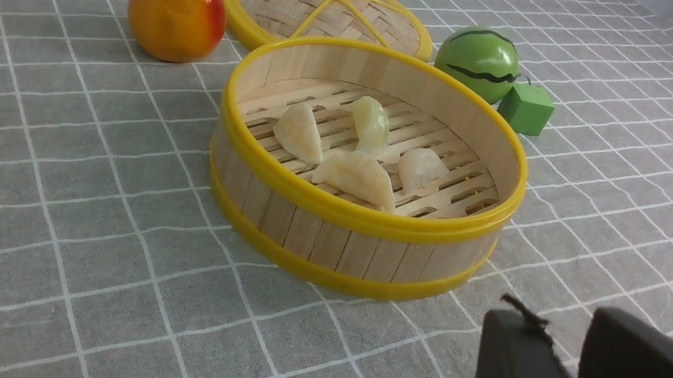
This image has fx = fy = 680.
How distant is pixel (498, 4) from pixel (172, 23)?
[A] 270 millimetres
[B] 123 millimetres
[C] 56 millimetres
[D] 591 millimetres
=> [D]
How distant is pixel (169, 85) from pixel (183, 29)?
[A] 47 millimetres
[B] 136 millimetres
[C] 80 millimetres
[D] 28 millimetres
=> [A]
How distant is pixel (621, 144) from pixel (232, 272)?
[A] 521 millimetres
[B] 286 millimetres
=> [A]
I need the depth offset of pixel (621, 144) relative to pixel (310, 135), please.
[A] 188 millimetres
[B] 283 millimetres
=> [B]
